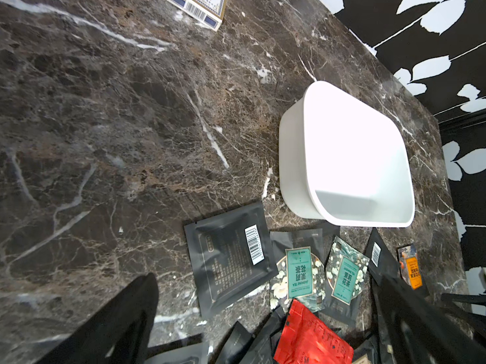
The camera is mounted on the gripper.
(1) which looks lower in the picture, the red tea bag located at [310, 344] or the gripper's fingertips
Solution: The red tea bag located at [310, 344]
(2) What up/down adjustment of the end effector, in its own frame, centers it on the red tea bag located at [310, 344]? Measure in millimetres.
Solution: Down 173 millimetres
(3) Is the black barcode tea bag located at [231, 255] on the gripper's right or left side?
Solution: Left
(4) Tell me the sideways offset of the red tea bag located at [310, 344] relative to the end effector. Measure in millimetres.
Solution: Right 38 millimetres
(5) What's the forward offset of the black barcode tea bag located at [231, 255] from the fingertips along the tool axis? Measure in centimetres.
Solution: Around 9.2 centimetres
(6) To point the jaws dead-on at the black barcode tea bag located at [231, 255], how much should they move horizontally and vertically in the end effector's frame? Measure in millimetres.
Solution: Left 41 millimetres / down 85 millimetres
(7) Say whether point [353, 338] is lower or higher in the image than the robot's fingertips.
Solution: Lower
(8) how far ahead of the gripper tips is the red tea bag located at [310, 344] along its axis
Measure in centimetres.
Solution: Around 6.2 centimetres
